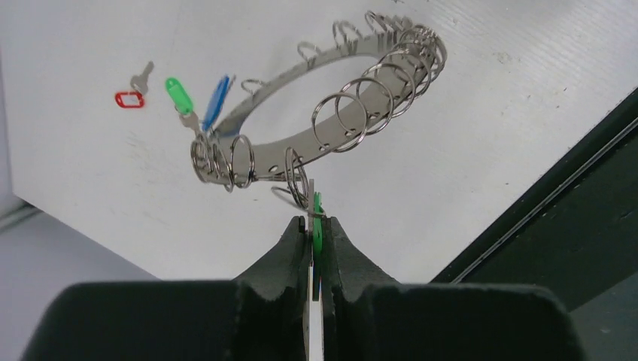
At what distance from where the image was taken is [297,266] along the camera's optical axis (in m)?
0.087

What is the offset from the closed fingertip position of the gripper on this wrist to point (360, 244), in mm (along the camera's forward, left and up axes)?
(312, -53, -67)

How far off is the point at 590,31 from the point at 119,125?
0.572 meters

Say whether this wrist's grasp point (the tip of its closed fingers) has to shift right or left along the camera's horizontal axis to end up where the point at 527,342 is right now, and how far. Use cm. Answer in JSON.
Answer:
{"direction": "right", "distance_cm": 2.0}

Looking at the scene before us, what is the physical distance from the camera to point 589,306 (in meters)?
0.410

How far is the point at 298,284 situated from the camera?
0.073 metres

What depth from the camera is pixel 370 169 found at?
0.404 meters

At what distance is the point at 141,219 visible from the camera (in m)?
0.563

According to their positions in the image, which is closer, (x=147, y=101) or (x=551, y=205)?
(x=551, y=205)

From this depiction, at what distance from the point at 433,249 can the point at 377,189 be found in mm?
114

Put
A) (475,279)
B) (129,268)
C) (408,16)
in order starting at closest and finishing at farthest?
(408,16) → (475,279) → (129,268)

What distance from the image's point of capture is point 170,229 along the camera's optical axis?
55.3 cm

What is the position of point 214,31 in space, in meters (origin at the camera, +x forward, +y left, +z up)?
(0.372, 0.126, 0.176)

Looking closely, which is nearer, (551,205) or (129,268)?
(551,205)

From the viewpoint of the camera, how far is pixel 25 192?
2.021 feet

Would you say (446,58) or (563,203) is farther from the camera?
(563,203)

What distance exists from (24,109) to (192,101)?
0.317 meters

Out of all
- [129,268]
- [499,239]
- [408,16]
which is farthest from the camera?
[129,268]

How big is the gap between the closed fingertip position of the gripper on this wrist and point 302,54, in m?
0.265

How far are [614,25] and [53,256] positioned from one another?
2.914ft

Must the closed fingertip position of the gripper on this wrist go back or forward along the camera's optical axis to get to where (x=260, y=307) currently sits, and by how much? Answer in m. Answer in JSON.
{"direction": "back", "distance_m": 0.111}

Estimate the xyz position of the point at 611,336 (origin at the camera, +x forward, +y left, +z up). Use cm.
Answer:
(42.2, -37.6, -19.9)

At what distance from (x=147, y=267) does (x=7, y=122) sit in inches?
13.15

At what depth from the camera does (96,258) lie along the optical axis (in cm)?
65.4

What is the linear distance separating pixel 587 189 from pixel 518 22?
19.6 centimetres

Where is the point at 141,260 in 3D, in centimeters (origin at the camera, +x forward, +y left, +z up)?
(62.1, 35.0, -14.6)

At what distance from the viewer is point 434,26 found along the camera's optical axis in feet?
1.033
